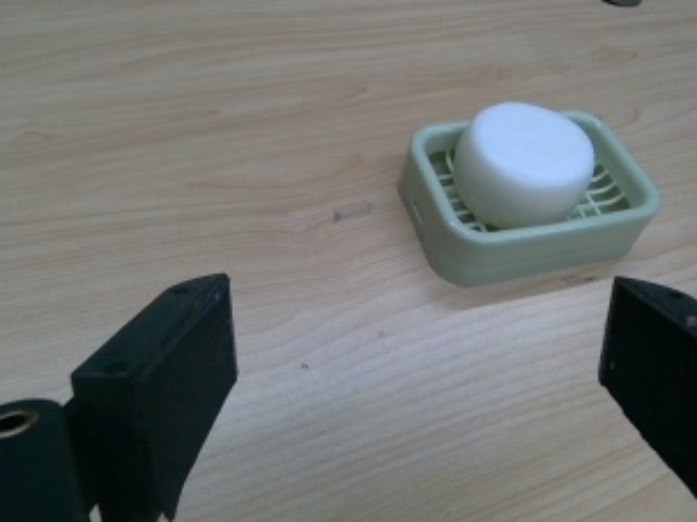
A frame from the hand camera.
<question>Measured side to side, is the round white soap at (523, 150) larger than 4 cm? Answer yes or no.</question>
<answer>yes</answer>
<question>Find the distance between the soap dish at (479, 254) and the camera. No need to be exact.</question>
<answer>23 cm</answer>
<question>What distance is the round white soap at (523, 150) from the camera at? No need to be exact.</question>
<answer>24 cm</answer>
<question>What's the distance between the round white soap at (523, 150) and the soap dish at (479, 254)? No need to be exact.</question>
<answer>5 cm</answer>
